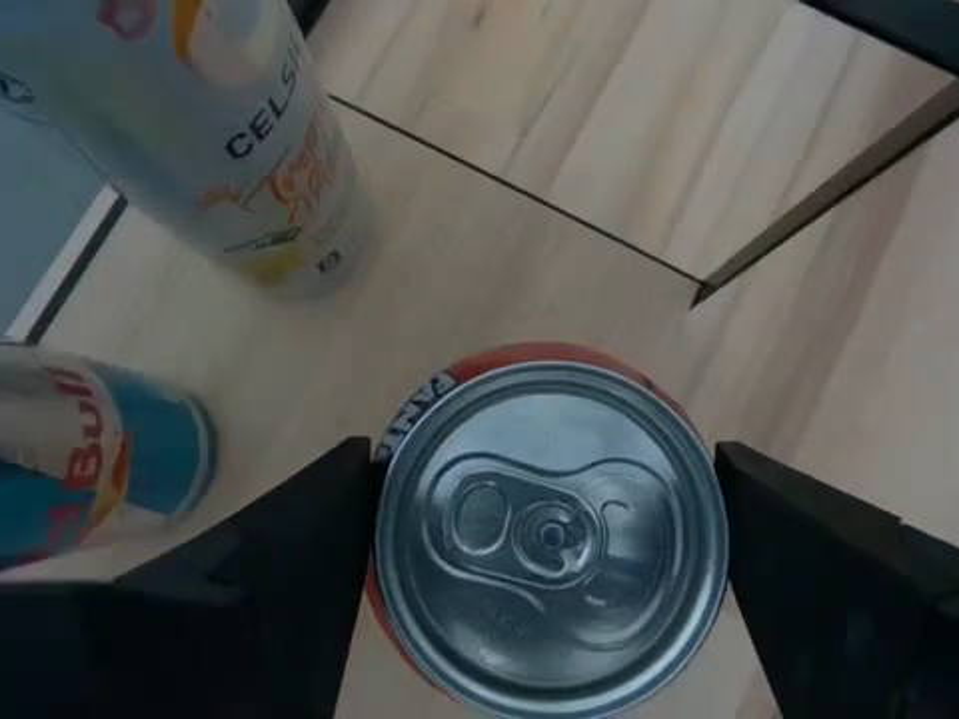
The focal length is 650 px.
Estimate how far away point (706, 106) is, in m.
0.275
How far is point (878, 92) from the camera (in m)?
0.277
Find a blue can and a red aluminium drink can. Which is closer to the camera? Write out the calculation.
Blue can: at (36, 456), depth ≈ 11.8 cm
Red aluminium drink can: at (546, 586), depth ≈ 9.2 cm
Depths: 9.2 < 11.8
Answer: red aluminium drink can
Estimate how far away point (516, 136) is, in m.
0.271
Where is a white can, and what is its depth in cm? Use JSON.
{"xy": [172, 82], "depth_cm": 10.9}
